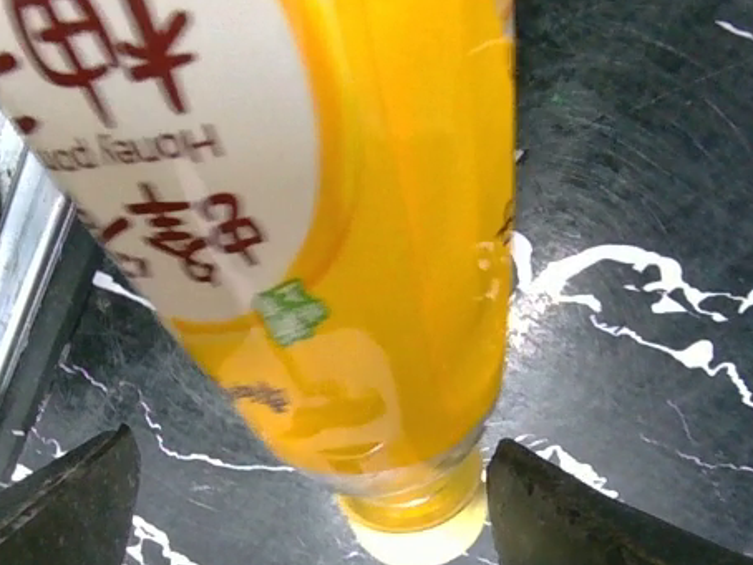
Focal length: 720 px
Say whether the green label is less than 5 cm from the pincer tips. Reply YES or NO.
NO
How far are you from the yellow plastic juice bottle? Measure from the fingertips. A rough figure will do. Tell me briefly.
Approximately 10 cm.
